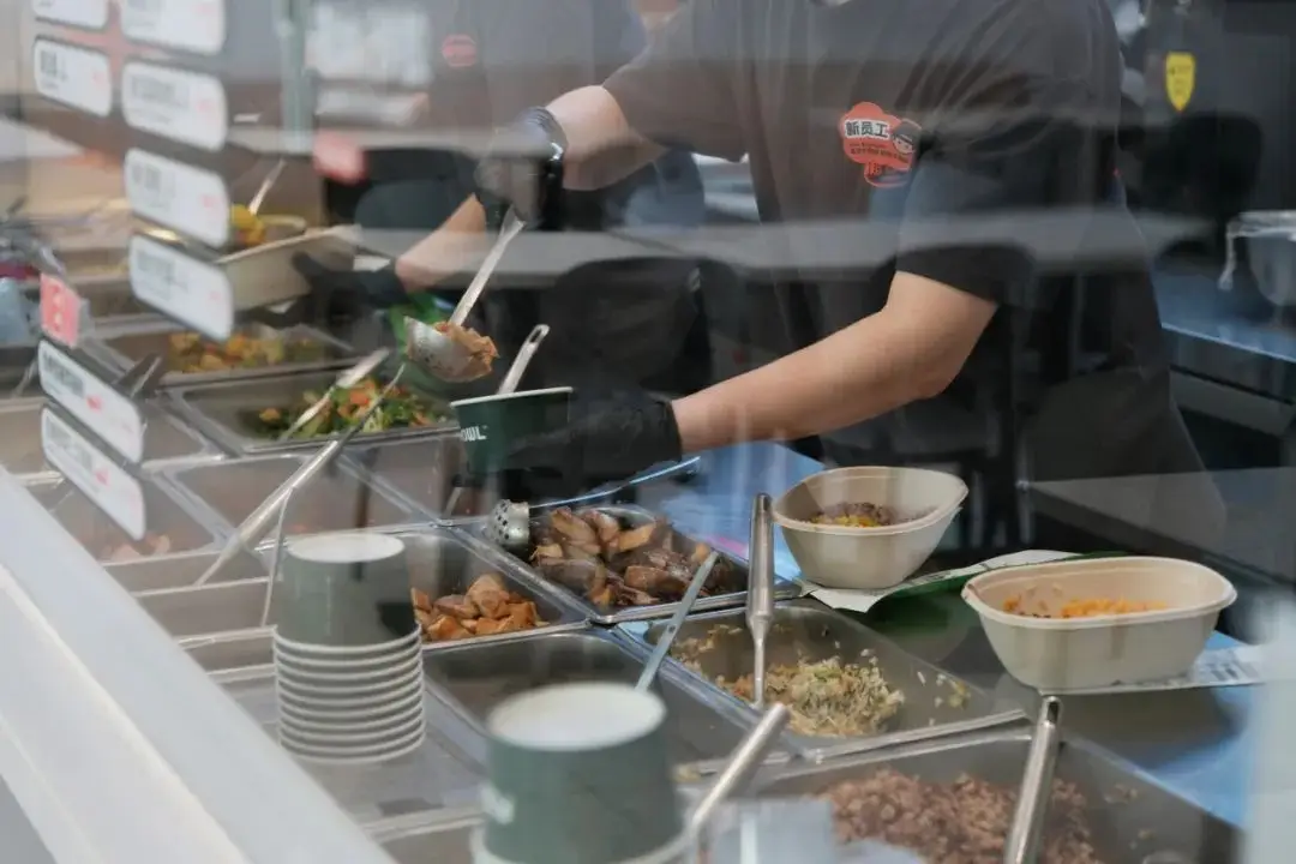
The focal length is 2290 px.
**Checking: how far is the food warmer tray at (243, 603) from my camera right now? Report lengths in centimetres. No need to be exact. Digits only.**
146

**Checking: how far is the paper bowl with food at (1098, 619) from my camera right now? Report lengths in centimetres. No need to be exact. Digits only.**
147

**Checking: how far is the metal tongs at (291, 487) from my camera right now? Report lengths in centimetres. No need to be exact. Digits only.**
176

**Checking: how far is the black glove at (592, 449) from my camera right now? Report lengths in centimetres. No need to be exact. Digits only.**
177

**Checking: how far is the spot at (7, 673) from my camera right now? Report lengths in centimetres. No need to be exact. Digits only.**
160

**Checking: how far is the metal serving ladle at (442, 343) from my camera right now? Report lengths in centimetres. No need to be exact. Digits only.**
195

